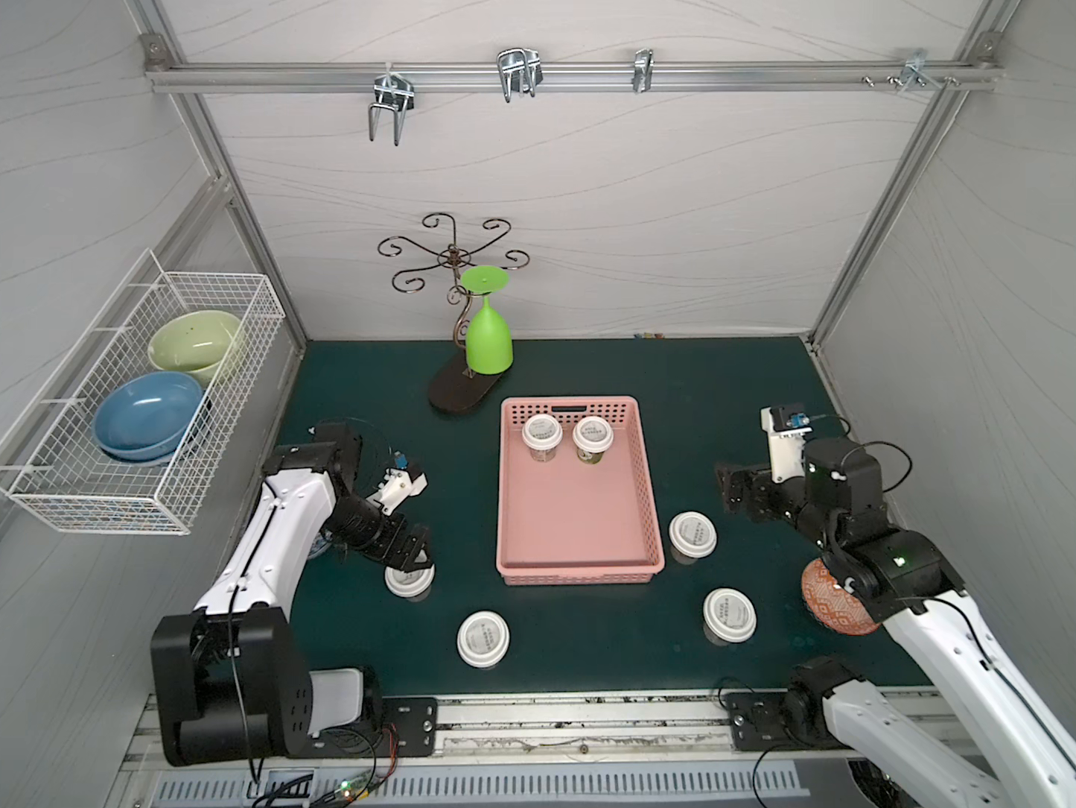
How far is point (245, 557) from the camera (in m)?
0.474
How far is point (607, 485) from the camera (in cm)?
99.0
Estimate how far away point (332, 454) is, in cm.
60.7
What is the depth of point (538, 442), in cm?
97.4
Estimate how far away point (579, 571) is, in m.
0.819
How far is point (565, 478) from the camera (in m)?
1.011
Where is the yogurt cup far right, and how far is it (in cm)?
(593, 434), 99.7 cm
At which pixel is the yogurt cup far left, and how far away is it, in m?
(543, 432), 0.992 m
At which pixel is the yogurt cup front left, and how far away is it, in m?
(482, 639), 0.765 m
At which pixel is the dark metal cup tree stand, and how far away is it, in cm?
(458, 388), 112.5 cm
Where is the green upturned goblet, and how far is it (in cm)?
(485, 353), 93.1 cm
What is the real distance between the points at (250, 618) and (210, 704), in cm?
7.5
